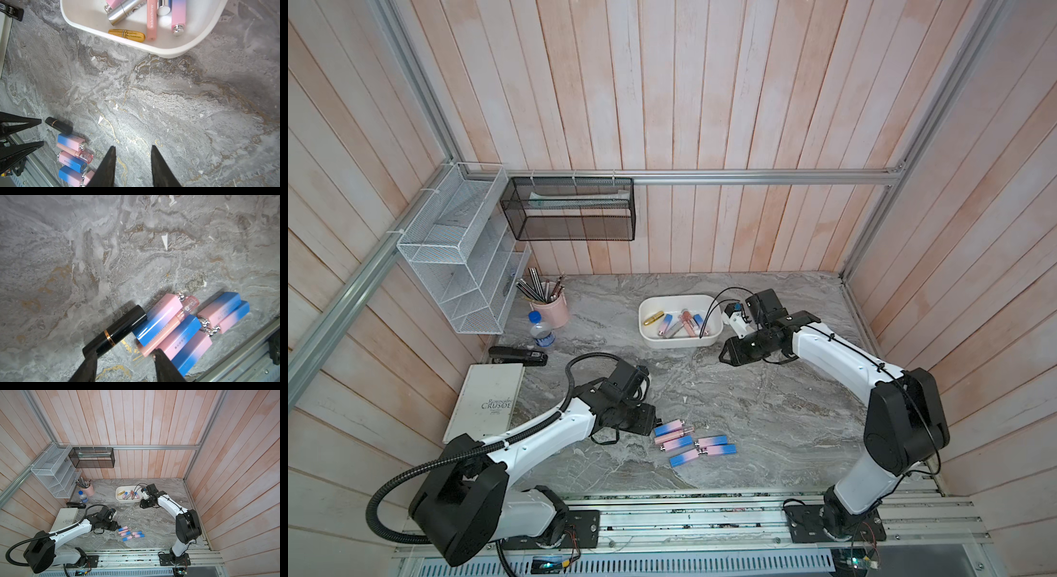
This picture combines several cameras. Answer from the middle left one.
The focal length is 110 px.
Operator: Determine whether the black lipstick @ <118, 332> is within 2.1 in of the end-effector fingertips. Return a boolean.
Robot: True
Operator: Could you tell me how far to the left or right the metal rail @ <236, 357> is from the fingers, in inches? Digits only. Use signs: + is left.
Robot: -8.7
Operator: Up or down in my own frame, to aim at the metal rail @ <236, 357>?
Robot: down
